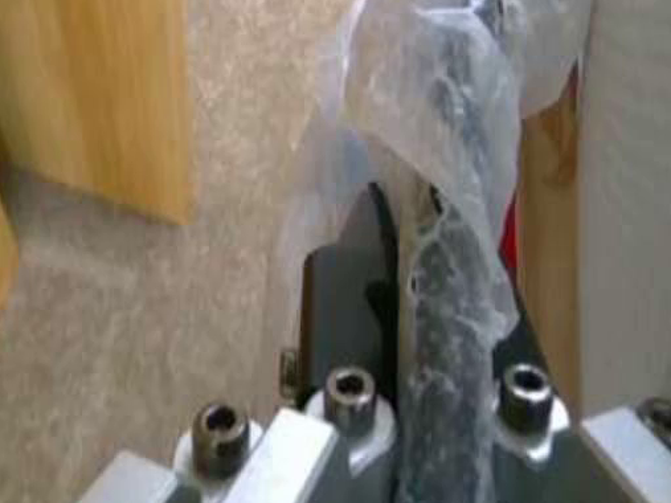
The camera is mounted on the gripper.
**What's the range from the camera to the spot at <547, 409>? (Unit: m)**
About 0.102 metres.

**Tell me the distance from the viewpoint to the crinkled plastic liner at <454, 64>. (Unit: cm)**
About 11.3 centimetres.

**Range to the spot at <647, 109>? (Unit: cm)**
About 15.4 centimetres.

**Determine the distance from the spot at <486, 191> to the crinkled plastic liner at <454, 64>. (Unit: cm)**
About 1.7 centimetres.

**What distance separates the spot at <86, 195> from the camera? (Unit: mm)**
About 594 millimetres.

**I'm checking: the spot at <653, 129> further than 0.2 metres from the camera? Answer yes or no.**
No.

